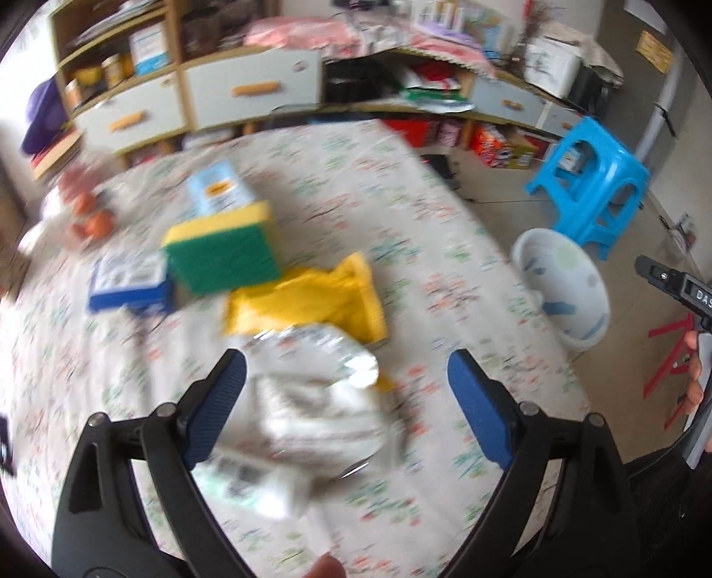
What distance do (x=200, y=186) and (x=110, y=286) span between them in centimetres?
13.5

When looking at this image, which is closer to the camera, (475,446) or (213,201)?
(475,446)

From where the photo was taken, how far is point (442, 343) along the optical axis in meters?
0.210

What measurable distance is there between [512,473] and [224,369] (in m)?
0.096

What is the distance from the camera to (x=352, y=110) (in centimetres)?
72.7

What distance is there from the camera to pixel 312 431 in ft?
0.508

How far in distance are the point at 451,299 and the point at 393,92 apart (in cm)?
86.8

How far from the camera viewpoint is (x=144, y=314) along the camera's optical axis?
0.196 metres

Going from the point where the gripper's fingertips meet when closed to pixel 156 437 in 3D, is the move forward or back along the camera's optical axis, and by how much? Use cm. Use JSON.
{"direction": "back", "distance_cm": 7.8}

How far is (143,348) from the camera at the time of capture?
0.181 meters

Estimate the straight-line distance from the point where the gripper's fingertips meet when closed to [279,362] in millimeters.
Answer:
84

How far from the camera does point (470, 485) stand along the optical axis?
0.474ft

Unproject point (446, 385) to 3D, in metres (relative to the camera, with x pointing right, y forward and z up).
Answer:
(0.077, 0.191, -0.082)

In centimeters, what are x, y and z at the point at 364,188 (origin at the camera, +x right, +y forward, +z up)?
(2.1, 30.7, 10.7)

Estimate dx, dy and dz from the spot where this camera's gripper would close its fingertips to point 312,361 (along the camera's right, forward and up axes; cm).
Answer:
(-2.4, 6.6, -2.6)

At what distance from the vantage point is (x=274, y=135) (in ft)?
1.190

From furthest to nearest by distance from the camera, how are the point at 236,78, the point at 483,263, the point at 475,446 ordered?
the point at 236,78 → the point at 483,263 → the point at 475,446

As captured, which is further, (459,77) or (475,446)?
(459,77)

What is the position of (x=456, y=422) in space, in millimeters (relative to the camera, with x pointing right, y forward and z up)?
(83, 174, -107)

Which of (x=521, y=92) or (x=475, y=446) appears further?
(x=521, y=92)

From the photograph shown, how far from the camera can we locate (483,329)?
218mm

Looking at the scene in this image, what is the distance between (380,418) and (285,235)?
0.603 feet

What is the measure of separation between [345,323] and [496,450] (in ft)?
0.495

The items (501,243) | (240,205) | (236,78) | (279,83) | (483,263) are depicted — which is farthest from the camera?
(501,243)

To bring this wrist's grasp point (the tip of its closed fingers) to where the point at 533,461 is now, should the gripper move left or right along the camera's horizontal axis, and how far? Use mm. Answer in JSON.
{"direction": "right", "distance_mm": 47}

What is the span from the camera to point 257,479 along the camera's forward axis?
118 mm

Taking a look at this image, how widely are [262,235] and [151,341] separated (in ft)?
0.449
